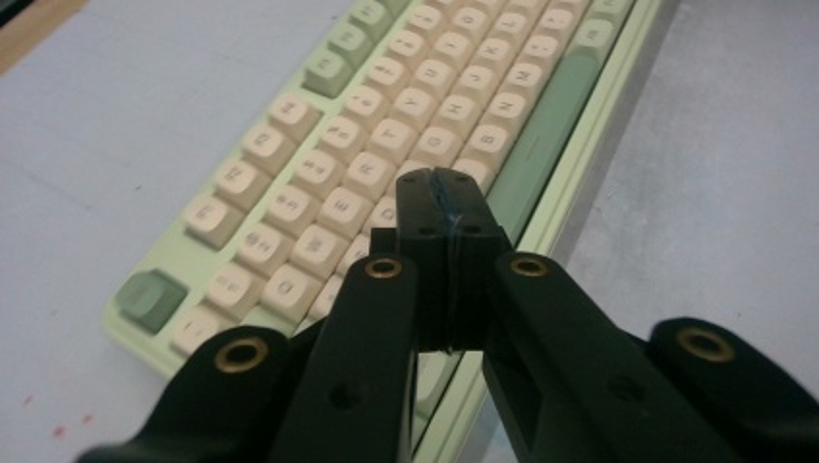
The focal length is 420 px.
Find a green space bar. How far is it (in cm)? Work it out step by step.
Pixel: (534, 159)
Endpoints: (521, 133), (561, 153)
Apparent size = sqrt((561 - 521)**2 + (153 - 133)**2) = 45 px
Real size ~ 1.8 cm
Depth = focal length * real size / apparent size = 420 * 1.8 / 45 = 16.8 cm
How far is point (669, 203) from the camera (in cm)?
17.8
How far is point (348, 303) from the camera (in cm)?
6.9
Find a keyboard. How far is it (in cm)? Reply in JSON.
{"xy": [468, 85], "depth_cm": 18.3}
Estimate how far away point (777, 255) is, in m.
0.161
